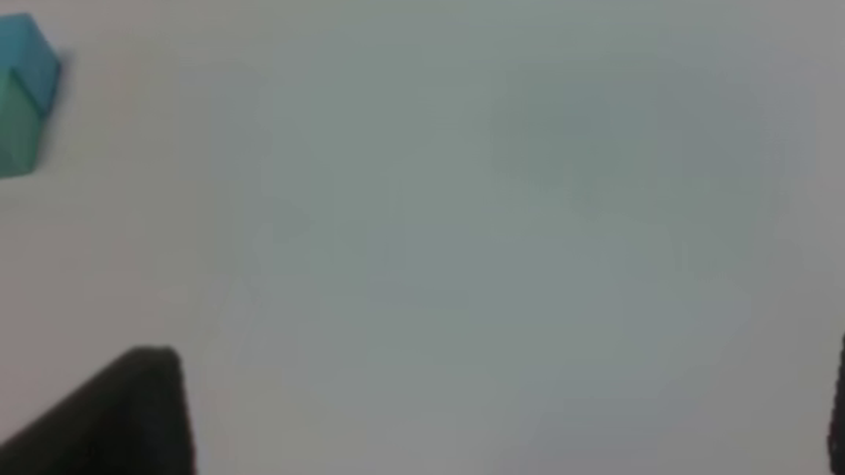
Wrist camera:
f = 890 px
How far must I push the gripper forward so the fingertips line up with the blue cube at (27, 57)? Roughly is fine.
35 cm
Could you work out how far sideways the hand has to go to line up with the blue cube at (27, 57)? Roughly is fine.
22 cm to the left
